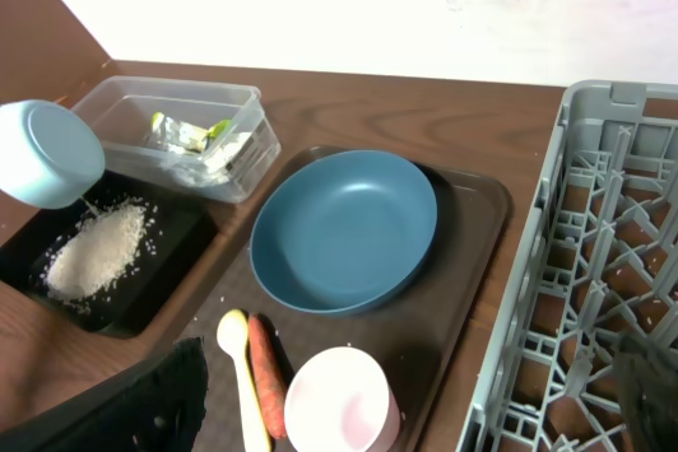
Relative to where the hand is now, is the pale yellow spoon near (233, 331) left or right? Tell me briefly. Hmm, left.
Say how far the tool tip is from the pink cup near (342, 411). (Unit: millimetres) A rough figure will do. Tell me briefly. Distance is 216 mm.
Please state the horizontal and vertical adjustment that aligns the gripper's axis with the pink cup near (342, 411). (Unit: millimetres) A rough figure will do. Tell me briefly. It's 42 mm to the left and 167 mm down.
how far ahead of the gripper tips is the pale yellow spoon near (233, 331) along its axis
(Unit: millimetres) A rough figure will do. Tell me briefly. 268 mm ahead.
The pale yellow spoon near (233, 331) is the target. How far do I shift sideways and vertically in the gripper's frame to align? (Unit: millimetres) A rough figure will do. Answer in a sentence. The gripper should go 176 mm to the left and 211 mm down.
